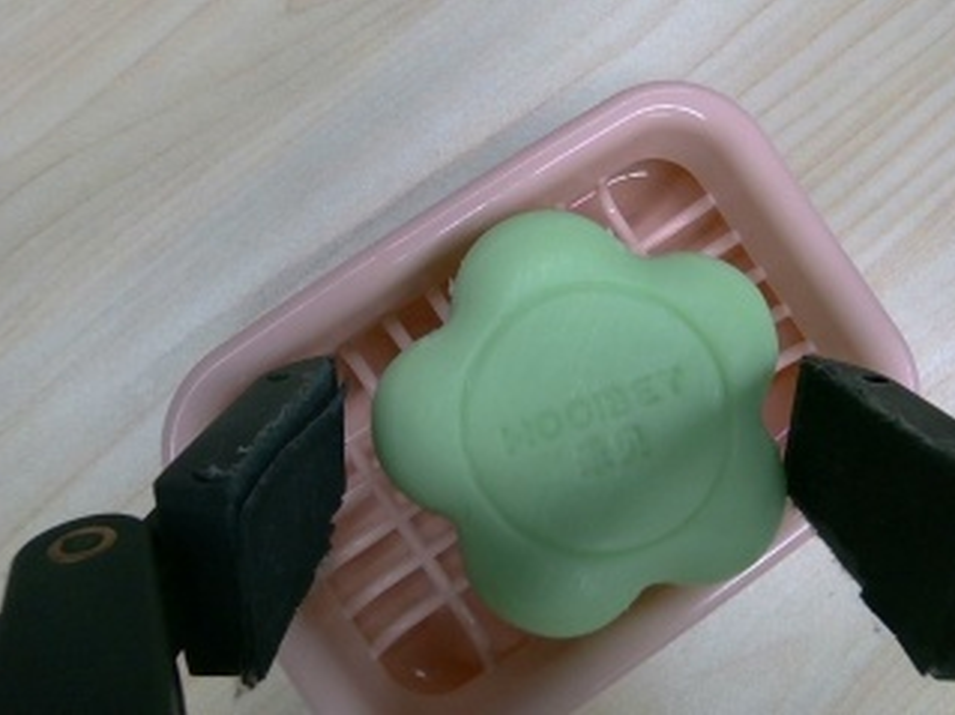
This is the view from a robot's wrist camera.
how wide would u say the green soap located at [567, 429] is 5.7 centimetres
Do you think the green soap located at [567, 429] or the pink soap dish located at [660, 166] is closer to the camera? The green soap
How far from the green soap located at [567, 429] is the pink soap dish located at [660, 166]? 7.1 centimetres
